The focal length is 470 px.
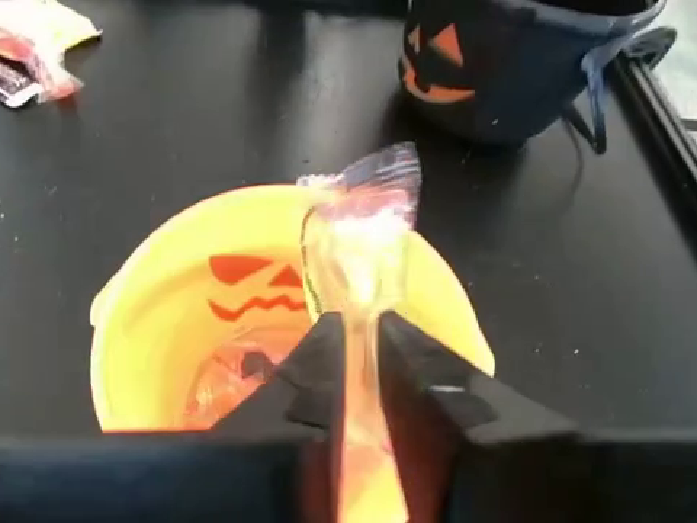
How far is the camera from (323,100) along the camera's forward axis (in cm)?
42.3

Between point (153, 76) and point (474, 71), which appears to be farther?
point (153, 76)

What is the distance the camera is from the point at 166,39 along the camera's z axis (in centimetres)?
43.1

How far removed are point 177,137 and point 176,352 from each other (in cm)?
19.6

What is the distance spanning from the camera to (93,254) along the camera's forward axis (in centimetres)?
30.2

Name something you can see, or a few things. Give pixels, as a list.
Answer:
- small sweet (359, 240)

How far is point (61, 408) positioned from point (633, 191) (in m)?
0.471

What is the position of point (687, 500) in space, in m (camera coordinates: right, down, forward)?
(0.026, 0.018, 0.038)

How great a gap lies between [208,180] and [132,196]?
0.056 metres

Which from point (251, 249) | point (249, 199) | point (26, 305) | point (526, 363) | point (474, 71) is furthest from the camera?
point (474, 71)

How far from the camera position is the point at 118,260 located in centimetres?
30.3

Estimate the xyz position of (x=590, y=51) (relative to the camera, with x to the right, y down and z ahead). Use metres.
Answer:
(0.158, -0.138, 0.321)

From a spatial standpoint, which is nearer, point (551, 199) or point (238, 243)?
point (238, 243)

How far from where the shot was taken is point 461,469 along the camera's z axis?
6.3 cm

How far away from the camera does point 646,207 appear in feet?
1.393

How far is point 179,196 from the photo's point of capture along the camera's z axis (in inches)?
13.36

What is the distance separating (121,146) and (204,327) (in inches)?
7.22

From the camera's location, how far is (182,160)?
0.358m
